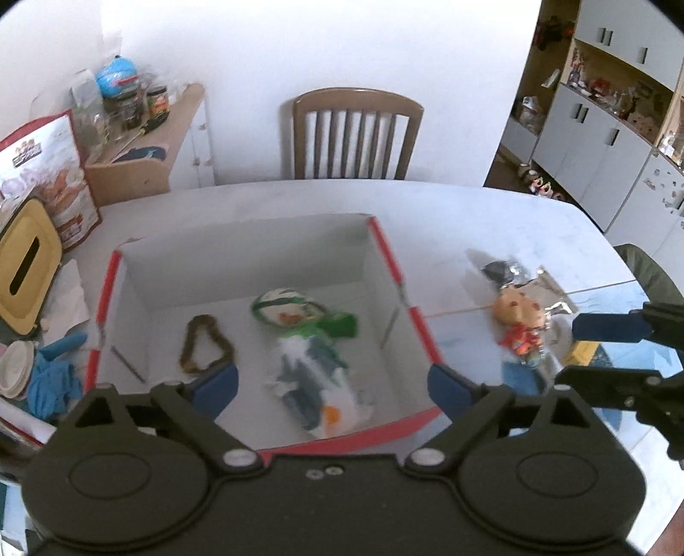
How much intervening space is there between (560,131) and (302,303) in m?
2.733

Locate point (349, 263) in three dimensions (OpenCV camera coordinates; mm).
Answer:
(17, -33, 373)

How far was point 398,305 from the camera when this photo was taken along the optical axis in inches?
11.13

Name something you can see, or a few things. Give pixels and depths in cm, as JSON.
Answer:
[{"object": "box", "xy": [421, 329], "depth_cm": 24.9}]

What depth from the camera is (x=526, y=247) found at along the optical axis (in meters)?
0.502

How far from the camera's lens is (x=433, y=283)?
423 millimetres

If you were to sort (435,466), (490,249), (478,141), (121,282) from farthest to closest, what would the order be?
(478,141)
(490,249)
(121,282)
(435,466)

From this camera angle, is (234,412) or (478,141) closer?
(234,412)

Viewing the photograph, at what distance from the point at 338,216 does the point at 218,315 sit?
17.8cm

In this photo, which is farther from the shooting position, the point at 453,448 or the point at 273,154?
the point at 273,154

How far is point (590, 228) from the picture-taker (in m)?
0.594

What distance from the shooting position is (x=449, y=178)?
1.383 meters

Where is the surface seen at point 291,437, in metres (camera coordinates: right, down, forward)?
(-0.042, 0.139, 0.278)

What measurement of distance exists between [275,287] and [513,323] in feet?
0.987

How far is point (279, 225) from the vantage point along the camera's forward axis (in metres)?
0.313

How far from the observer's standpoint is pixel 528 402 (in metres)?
0.078

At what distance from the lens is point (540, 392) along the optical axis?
0.325 m

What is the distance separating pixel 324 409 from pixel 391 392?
0.093 meters
